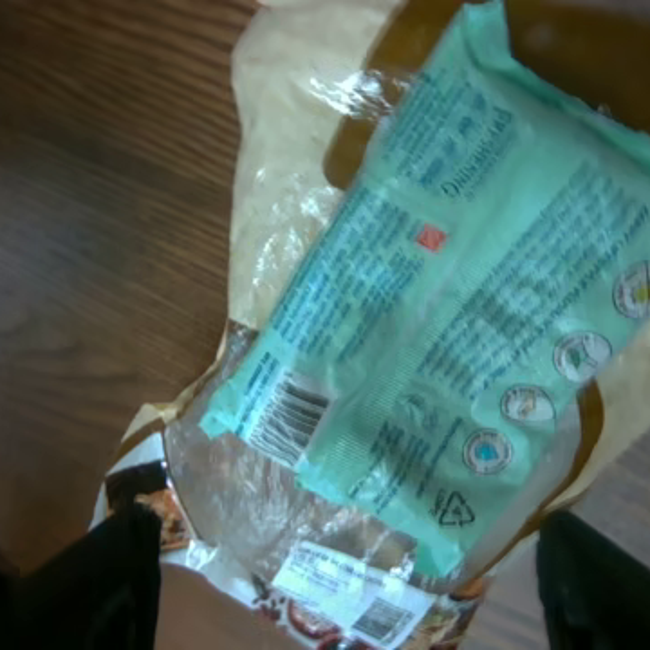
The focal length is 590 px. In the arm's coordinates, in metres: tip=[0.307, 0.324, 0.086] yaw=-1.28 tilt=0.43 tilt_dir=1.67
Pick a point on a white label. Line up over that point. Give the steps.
White label: at (367, 605)
Where the gripper would land: (457, 395)
Offset right in the picture ~ -0.028 m
Offset up in the picture ~ -0.089 m
Picture right, in the arm's axes = (cos(yaw), sin(yaw)) = (cos(-1.28), sin(-1.28)) = (0.287, -0.958)
Picture up, in the arm's axes = (-sin(yaw), cos(yaw)) = (0.958, 0.287)
Move = offset right * picture right + offset up * picture up = -0.028 * (0.287, -0.958) + (-0.089) * (0.958, 0.287) = (-0.093, 0.001) m
New position = tip + move = (0.307, 0.324) + (-0.093, 0.001) = (0.214, 0.325) m
Distance to move = sqrt((-0.093)**2 + 0.001**2) = 0.093 m
Lined up before moving (within 0.02 m)? 0.093 >= 0.02, so no
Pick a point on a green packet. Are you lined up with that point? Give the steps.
Green packet: at (484, 297)
Where the gripper would land: (457, 395)
Offset right in the picture ~ 0.006 m
Offset up in the picture ~ 0.025 m
Picture right, in the arm's axes = (cos(yaw), sin(yaw)) = (cos(-1.28), sin(-1.28)) = (0.287, -0.958)
Picture up, in the arm's axes = (-sin(yaw), cos(yaw)) = (0.958, 0.287)
Move = offset right * picture right + offset up * picture up = 0.006 * (0.287, -0.958) + 0.025 * (0.958, 0.287) = (0.026, 0.001) m
New position = tip + move = (0.307, 0.324) + (0.026, 0.001) = (0.333, 0.325) m
Distance to move = sqrt(0.026**2 + 0.001**2) = 0.026 m
Lined up (within 0.02 m)? 0.026 >= 0.02, so no
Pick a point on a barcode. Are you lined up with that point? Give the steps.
Barcode: at (277, 414)
Where the gripper would land: (457, 395)
Offset right in the picture ~ -0.039 m
Offset up in the picture ~ -0.006 m
Picture right, in the arm's axes = (cos(yaw), sin(yaw)) = (cos(-1.28), sin(-1.28)) = (0.287, -0.958)
Picture up, in the arm's axes = (-sin(yaw), cos(yaw)) = (0.958, 0.287)
Move = offset right * picture right + offset up * picture up = -0.039 * (0.287, -0.958) + (-0.006) * (0.958, 0.287) = (-0.017, 0.036) m
New position = tip + move = (0.307, 0.324) + (-0.017, 0.036) = (0.290, 0.360) m
Distance to move = sqrt((-0.017)**2 + 0.036**2) = 0.040 m
Lined up (within 0.02 m)? 0.040 >= 0.02, so no
